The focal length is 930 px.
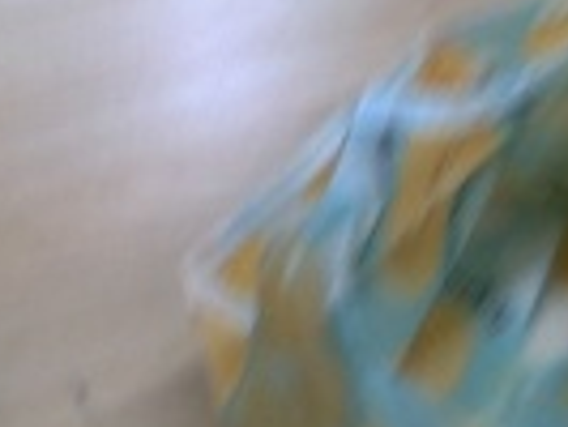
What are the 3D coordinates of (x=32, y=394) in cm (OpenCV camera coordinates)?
(-6.4, 4.6, 22.6)

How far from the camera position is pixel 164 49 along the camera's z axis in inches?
13.34

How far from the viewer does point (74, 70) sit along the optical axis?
32.1 cm

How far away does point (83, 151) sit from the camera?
0.958 feet

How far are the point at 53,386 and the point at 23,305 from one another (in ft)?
0.091

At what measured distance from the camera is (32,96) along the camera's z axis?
0.307 meters

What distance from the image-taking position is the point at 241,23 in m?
0.359

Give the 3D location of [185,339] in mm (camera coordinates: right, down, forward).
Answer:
(-27, 34, 248)

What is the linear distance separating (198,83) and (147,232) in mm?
76

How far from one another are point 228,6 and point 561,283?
0.553 feet

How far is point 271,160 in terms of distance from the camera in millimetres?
305

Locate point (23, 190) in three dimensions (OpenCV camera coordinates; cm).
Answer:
(-8.0, -0.7, 27.6)

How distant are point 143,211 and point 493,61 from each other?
0.108 m

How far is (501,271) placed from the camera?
269mm

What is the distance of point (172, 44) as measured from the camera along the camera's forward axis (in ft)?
1.119

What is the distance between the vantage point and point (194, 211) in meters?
0.282
